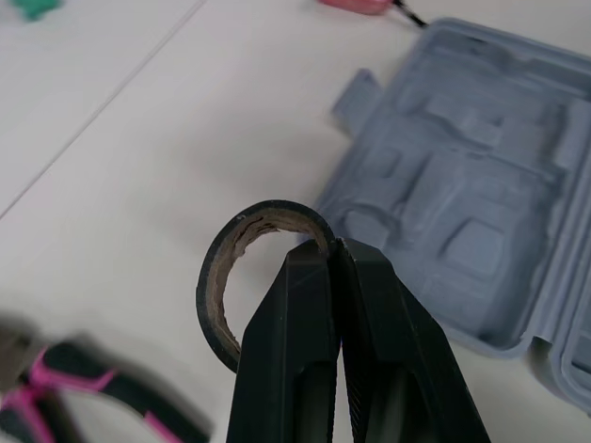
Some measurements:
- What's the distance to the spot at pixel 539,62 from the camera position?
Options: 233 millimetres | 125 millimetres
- 233 millimetres
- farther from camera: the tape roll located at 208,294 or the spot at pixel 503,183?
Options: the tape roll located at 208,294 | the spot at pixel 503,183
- the spot at pixel 503,183
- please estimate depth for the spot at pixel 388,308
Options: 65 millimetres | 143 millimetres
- 65 millimetres
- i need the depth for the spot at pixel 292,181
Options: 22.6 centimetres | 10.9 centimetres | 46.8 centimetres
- 22.6 centimetres
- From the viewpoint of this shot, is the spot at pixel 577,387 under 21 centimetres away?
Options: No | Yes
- Yes
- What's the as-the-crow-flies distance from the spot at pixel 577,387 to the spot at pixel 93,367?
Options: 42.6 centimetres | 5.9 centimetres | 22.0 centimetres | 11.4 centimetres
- 22.0 centimetres
